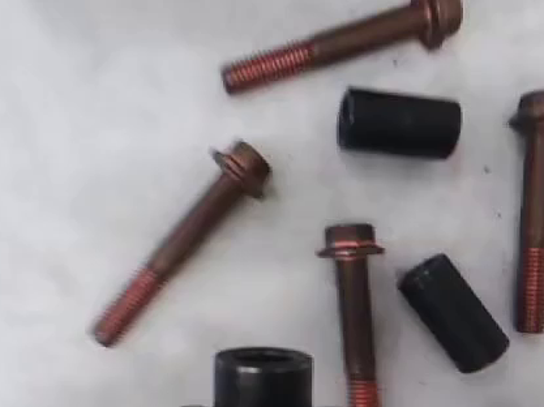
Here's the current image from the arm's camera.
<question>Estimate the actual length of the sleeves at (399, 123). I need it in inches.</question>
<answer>That's around 1.4 in.</answer>
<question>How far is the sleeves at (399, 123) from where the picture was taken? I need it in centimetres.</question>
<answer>Its depth is about 18.8 cm.</answer>
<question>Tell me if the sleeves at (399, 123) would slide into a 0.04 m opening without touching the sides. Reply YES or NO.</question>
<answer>YES</answer>
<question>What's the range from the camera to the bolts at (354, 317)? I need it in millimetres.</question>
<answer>194 mm from the camera.</answer>
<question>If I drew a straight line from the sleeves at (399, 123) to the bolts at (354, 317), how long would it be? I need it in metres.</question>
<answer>The distance is about 0.059 m.</answer>
